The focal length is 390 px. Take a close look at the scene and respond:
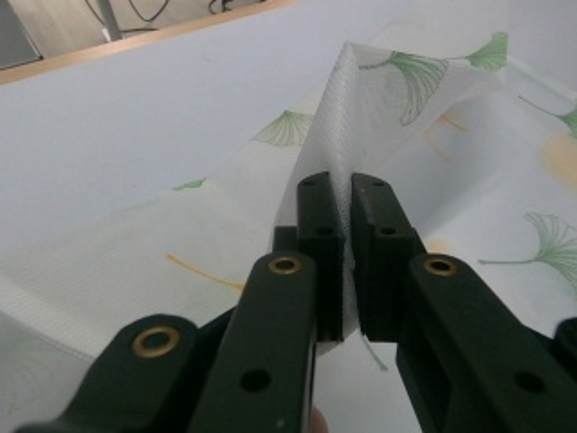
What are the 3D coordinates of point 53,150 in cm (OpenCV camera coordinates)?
(-14.9, -4.2, 25.7)

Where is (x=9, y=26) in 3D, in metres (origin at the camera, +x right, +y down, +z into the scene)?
(-0.947, -0.649, 1.392)

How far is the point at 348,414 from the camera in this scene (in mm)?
152

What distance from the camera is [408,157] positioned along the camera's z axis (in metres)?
0.241

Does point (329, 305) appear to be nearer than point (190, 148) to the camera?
Yes

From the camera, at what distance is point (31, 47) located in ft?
4.790

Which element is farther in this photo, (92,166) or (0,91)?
(0,91)

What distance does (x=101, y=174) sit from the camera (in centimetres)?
24.3

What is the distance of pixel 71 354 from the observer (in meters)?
0.173

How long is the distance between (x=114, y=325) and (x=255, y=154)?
126 mm

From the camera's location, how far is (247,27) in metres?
0.359

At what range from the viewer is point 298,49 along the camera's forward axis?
332 millimetres

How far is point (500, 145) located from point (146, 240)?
0.728ft

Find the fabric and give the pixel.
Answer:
[356,100]

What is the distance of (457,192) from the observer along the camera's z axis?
0.220 meters

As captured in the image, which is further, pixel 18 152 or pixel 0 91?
pixel 0 91

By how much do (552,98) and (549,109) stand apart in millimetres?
17

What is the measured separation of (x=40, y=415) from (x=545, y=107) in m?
0.343
